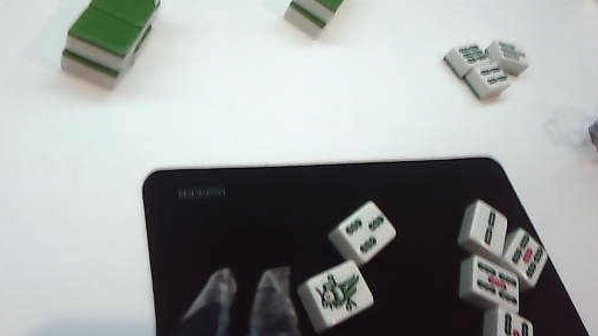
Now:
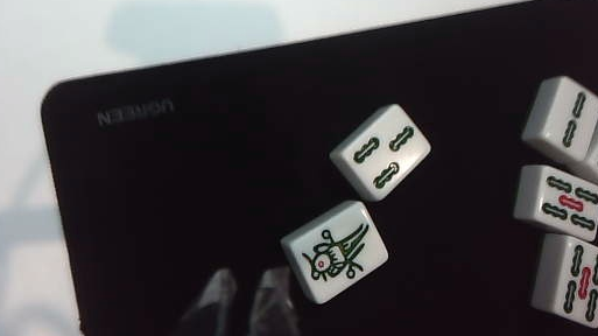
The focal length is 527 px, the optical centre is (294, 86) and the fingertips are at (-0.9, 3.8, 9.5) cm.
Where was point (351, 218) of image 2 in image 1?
[347, 270]
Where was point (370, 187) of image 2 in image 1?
[358, 251]
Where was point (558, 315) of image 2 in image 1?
out of view
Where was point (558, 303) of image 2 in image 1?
out of view
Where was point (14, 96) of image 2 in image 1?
[127, 176]
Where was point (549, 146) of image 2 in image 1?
[476, 244]
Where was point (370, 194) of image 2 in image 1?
[358, 256]
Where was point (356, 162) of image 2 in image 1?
[347, 234]
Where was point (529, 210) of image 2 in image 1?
[469, 286]
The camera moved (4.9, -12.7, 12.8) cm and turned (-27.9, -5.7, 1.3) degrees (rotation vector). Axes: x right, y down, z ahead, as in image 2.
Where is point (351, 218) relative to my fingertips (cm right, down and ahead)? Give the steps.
In image 1: (347, 270)
Lens distortion: small
With the camera's turn undone = (347, 270) rotated by (27.9, 5.7, -1.3) degrees = (399, 5)
Shift in y = 5 − 218 = -213 px
Pixels from centre = 5 − 86 = -81 px
Depth = (focal length × move down − pixels from centre × move ahead) / shift = (527 × (-12.7) − (-81) × 12.8) / (-213) = (-6692.9 − (-1036.8)) / (-213) = -5656.1 / (-213) = 26.6 cm
Right of the camera = (x − centre x) × depth / focal length = (351 − 294) × 26.6 / 527 = 2.9 cm
Down from the camera = (y − centre y) × depth / focal length = (218 − 86) × 26.6 / 527 = 6.7 cm
From the fingertips = (right, down, depth) − fingertips = (2.9, 6.7, 26.6) − (-0.9, 3.8, 9.5) = (3.8, 2.9, 17.1) cm
Would the fingertips close on that exact spot? no
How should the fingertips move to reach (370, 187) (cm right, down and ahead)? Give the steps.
In image 1: (358, 251)
Lens distortion: small
With the camera's turn undone = (358, 251) rotated by (27.9, 5.7, -1.3) degrees = (411, -14)
Shift in y = -14 − 187 = -201 px
Pixels from centre = -14 − 86 = -100 px
Depth = (focal length × move down − pixels from centre × move ahead) / shift = (527 × (-12.7) − (-100) × 12.8) / (-201) = (-6692.9 − (-1280)) / (-201) = -5412.9 / (-201) = 26.9 cm
Right of the camera = (x − centre x) × depth / focal length = (370 − 294) × 26.9 / 527 = 3.9 cm
Down from the camera = (y − centre y) × depth / focal length = (187 − 86) × 26.9 / 527 = 5.2 cm
From the fingertips = (right, down, depth) − fingertips = (3.9, 5.2, 26.9) − (-0.9, 3.8, 9.5) = (4.8, 1.4, 17.4) cm
Would the fingertips close on that exact spot? no
